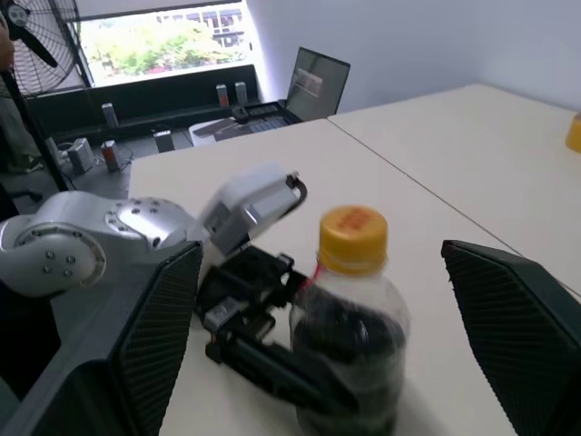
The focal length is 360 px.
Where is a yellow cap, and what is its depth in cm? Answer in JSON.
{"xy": [354, 231], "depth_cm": 15.5}
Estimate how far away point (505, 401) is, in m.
0.077
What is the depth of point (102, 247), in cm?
24.3
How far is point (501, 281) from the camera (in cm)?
7.6
